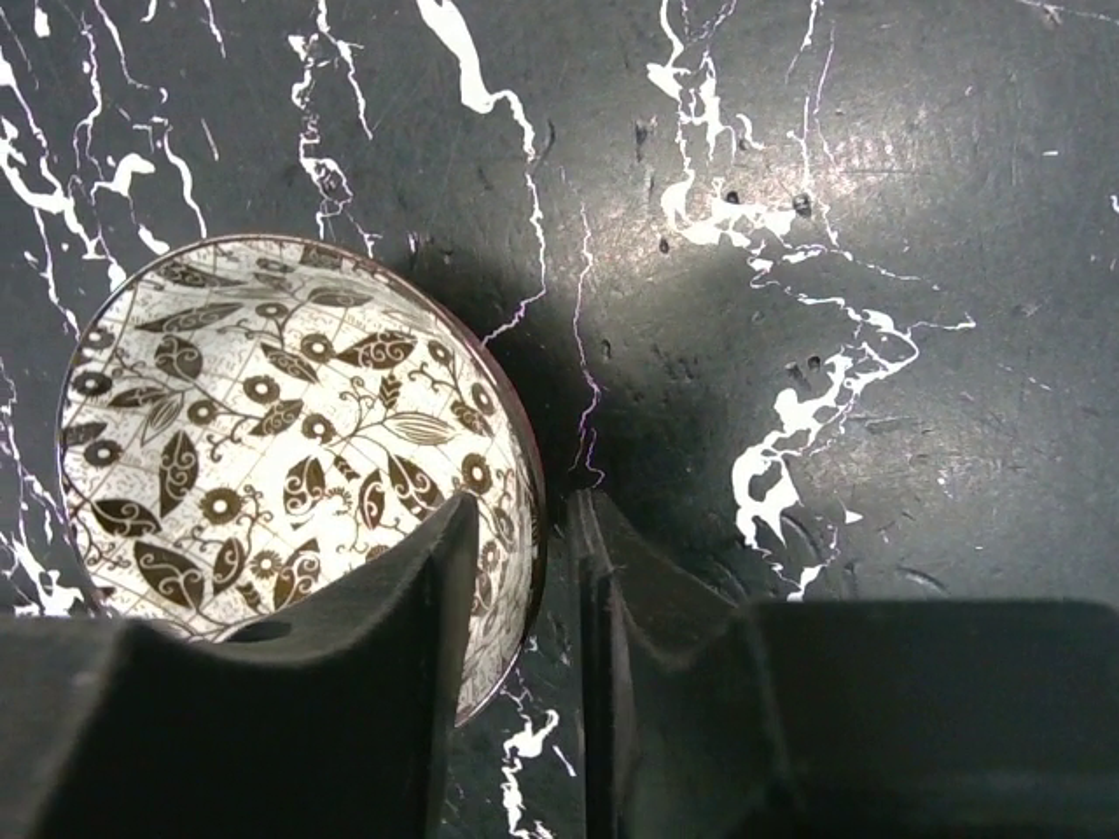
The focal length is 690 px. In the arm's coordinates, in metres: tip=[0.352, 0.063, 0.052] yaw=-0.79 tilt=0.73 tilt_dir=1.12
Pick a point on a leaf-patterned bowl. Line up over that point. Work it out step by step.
Leaf-patterned bowl: at (273, 406)
Going straight down, the gripper lands at: (568, 460)
Error right in the picture ≈ -0.071 m
Error up in the picture ≈ 0.016 m
Picture right, in the arm's axes = (cos(yaw), sin(yaw)) = (cos(-0.79), sin(-0.79)) = (0.704, -0.710)
Picture up, in the arm's axes = (-sin(yaw), cos(yaw)) = (0.710, 0.704)
Move = error right * picture right + error up * picture up = -0.071 * (0.704, -0.710) + 0.016 * (0.710, 0.704) = (-0.039, 0.062) m
New position = tip + move = (0.352, 0.063) + (-0.039, 0.062) = (0.313, 0.125) m
Length of the move = sqrt((-0.039)^2 + 0.062^2) = 0.073 m
Lined up already (within 0.02 m)? 0.073 >= 0.02, so no
